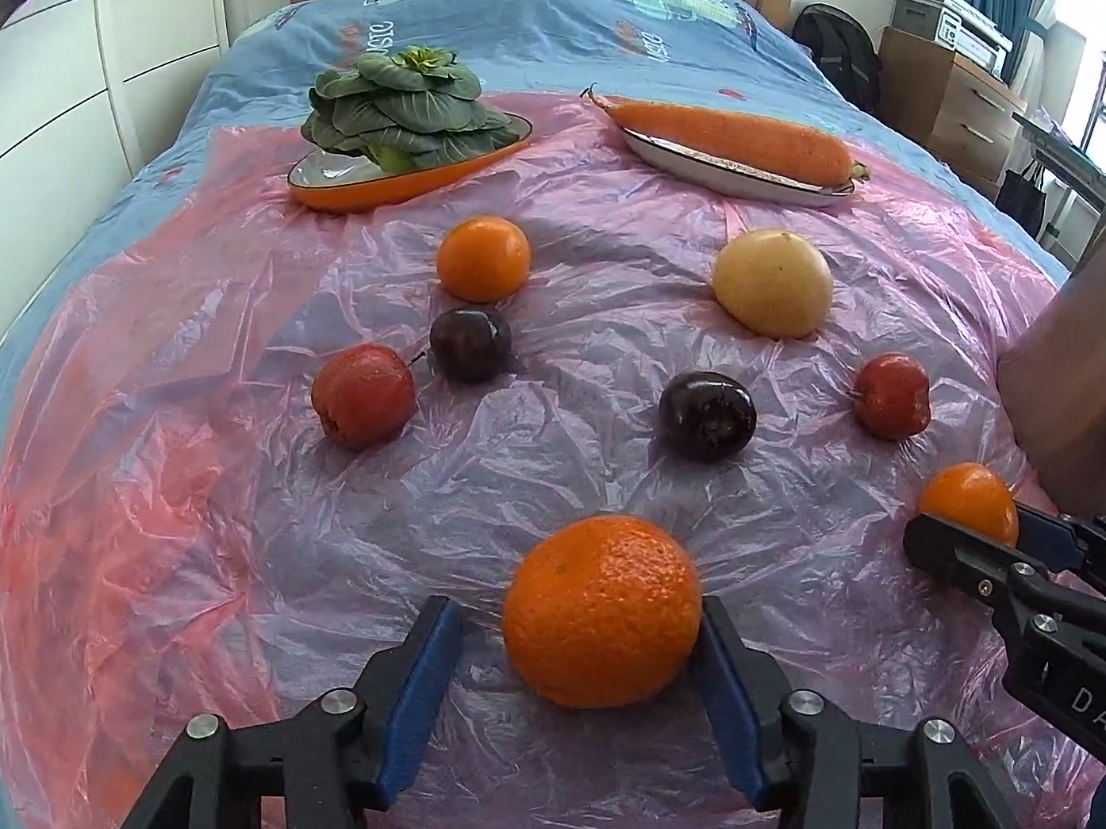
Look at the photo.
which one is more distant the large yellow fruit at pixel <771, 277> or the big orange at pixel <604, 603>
The large yellow fruit is further away.
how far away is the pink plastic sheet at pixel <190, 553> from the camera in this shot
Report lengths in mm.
Looks like 110 mm.
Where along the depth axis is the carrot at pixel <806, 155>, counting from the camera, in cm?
Looks like 26.2 cm.
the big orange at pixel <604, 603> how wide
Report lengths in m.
Around 0.042 m across.
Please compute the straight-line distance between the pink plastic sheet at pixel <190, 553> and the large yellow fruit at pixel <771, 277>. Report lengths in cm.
22.3 cm or so.
